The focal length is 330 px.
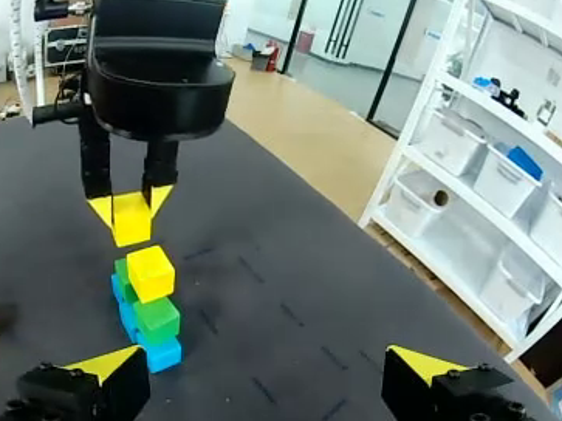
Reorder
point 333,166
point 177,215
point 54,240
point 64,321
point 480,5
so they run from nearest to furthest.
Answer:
point 64,321 → point 54,240 → point 177,215 → point 480,5 → point 333,166

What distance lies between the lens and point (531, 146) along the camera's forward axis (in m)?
1.327

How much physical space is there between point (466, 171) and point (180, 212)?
1.395 meters

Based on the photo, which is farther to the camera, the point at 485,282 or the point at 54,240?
the point at 485,282

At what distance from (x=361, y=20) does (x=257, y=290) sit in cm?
360.2

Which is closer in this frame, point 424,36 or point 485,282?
point 485,282

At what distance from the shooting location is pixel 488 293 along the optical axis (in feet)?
4.371

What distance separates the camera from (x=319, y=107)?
3.382 m

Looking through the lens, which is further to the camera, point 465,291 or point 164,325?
point 465,291

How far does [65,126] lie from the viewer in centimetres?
53.9

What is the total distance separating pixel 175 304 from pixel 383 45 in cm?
346.7

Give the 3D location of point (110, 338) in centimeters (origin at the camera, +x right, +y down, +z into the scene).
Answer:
(-16.1, 11.8, 26.2)

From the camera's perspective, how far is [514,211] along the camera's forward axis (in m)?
1.155

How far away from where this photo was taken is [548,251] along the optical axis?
1057mm

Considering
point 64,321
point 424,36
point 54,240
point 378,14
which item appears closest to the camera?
point 64,321

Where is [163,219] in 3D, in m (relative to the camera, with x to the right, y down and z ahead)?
(-0.155, 0.010, 0.413)

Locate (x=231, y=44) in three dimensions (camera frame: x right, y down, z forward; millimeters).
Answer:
(-684, -2360, 4164)

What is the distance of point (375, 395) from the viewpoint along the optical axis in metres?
0.285

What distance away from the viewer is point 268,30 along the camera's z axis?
13.077 feet

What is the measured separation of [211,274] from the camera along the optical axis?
362mm

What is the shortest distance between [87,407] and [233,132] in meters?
0.658

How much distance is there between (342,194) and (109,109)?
2028 millimetres

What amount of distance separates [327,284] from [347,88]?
354.3 centimetres
